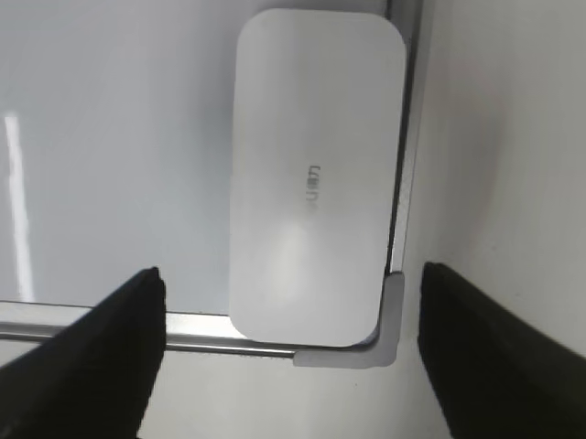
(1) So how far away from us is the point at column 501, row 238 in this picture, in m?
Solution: It's about 0.214 metres away.
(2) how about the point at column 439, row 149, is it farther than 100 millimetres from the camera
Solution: yes
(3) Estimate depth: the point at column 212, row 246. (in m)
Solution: Depth: 0.220 metres.
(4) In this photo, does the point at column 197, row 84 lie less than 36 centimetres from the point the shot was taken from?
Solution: yes
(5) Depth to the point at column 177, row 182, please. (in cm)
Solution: The camera is 21.5 centimetres from the point at column 177, row 182.
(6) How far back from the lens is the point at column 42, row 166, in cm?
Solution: The camera is 21.7 centimetres from the point at column 42, row 166.
